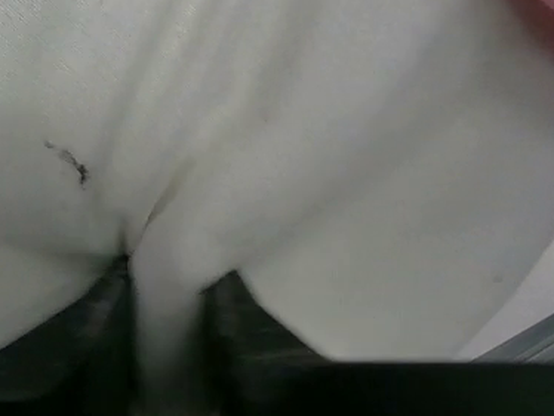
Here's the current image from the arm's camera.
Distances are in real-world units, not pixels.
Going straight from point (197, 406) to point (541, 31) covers 5 inches.
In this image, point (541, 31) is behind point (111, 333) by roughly 2 inches.
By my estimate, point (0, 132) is 4 inches from the camera.
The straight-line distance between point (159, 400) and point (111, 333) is 1 inch.
